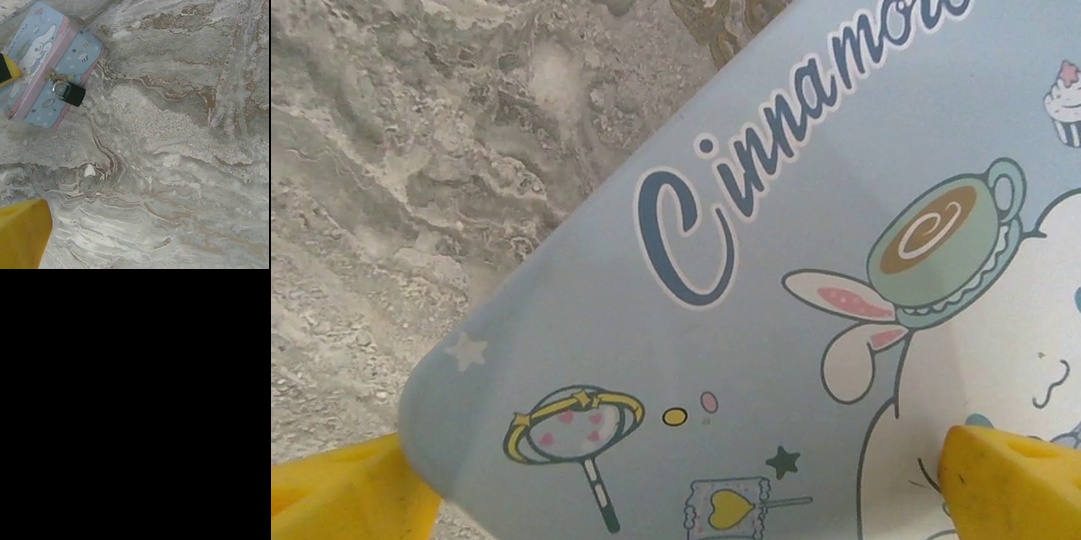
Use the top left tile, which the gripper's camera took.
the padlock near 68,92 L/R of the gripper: Left.
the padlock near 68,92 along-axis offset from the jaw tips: 0.295 m.
